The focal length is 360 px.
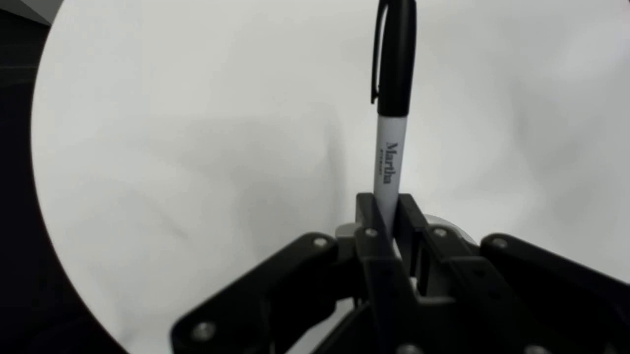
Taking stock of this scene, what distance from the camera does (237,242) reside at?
0.323 meters

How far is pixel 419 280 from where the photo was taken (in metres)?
0.132

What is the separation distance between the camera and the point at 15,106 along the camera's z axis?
0.622 metres

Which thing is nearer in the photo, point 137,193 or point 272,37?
point 137,193

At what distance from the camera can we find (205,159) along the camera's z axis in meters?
0.335

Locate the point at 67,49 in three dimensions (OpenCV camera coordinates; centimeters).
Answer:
(-24.0, -12.4, 34.7)

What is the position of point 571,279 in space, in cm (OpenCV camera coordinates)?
(7.1, 2.8, 10.1)

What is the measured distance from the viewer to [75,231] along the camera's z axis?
0.320m

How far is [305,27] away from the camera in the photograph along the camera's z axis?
356 millimetres

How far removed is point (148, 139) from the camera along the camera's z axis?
336 mm

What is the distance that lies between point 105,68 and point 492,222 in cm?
39.0

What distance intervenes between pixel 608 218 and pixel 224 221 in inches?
13.69

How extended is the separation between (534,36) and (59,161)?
465 mm

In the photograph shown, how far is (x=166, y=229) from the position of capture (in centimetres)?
32.3

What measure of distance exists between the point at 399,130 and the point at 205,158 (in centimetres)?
23.5

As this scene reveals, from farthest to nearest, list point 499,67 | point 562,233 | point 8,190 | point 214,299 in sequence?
point 8,190 > point 499,67 > point 562,233 > point 214,299

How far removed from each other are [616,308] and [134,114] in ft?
1.192

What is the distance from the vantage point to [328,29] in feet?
1.167

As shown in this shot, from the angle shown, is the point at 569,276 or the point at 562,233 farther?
the point at 562,233

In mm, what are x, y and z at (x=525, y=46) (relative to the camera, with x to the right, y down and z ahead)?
(203, -128, 352)

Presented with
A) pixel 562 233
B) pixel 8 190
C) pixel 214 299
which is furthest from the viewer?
pixel 8 190

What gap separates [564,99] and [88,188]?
17.74 inches

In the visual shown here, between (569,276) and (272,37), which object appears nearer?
(569,276)
